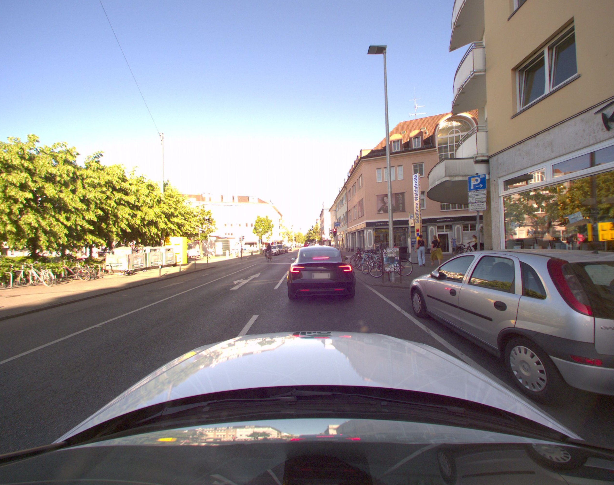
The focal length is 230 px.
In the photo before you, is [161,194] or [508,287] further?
[161,194]

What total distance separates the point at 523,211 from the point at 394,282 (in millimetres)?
5072

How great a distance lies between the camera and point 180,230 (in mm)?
20936

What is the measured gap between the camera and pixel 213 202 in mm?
78529

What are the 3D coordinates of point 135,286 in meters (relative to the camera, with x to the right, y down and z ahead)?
(-7.59, 1.90, 10.44)

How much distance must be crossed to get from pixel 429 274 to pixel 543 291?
2.01 meters

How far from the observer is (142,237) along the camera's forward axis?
17.5m

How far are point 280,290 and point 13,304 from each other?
27.3 ft

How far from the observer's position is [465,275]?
3.32m

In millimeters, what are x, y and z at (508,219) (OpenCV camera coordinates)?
(6985, -783, 8087)

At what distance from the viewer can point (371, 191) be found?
27.0 m

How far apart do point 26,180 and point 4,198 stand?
988mm

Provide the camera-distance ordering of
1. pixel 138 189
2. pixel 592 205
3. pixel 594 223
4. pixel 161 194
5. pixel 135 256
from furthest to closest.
pixel 161 194, pixel 138 189, pixel 135 256, pixel 592 205, pixel 594 223

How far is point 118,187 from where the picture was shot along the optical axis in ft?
47.1

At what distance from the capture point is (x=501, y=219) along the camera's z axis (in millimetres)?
8129

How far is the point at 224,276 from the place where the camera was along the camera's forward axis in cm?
1217

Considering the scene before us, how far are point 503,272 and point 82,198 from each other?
56.7ft

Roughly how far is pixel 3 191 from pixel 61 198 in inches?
71.6

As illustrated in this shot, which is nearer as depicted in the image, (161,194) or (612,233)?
(612,233)

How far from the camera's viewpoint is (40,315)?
6114 millimetres

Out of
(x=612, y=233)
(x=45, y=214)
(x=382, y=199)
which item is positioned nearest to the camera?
(x=612, y=233)

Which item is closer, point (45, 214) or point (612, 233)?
point (612, 233)

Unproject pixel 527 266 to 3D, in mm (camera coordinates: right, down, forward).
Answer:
(2309, 245, 2440)
